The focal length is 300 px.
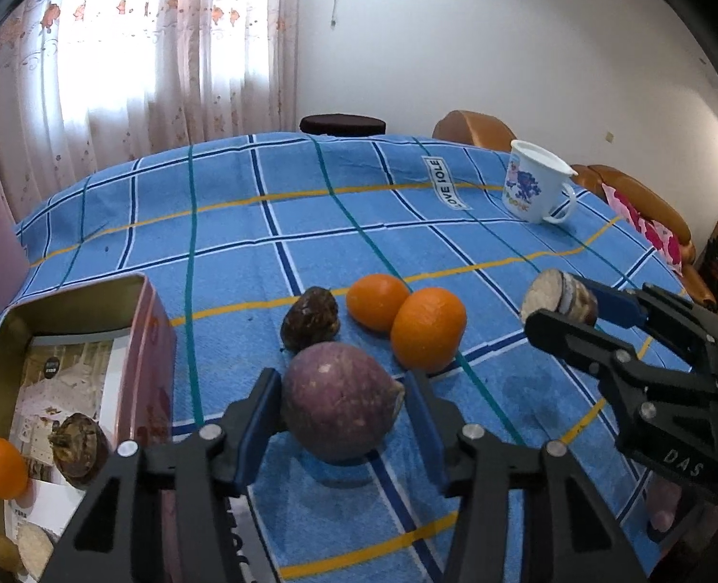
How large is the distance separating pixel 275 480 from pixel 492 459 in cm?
9.4

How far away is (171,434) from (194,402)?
0.022m

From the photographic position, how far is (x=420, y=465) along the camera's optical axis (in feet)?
0.391

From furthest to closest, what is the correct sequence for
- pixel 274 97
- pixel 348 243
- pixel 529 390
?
pixel 274 97 > pixel 348 243 > pixel 529 390

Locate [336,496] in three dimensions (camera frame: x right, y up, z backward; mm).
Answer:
(-9, -89, -105)

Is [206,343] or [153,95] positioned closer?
[206,343]

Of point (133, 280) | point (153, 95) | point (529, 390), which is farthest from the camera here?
point (153, 95)

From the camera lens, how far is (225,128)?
4.404ft

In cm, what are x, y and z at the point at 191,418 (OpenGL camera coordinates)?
(-8.5, -6.5, -12.2)

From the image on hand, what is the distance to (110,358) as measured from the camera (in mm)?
135

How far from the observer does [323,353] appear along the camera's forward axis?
108 mm

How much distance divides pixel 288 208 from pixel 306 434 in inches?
9.58

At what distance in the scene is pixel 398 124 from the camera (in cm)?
211.6

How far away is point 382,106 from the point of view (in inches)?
80.05

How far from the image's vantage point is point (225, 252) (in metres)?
0.227

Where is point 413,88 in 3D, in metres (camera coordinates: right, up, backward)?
(0.456, 1.621, -1.903)

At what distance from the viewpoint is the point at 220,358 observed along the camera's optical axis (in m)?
0.152

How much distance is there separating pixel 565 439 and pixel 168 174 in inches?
17.13

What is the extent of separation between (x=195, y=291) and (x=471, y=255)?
0.777ft

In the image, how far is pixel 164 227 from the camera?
249 mm

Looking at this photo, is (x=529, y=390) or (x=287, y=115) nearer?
(x=529, y=390)

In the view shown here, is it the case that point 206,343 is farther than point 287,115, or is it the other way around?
point 287,115

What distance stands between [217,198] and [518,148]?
38.1 centimetres
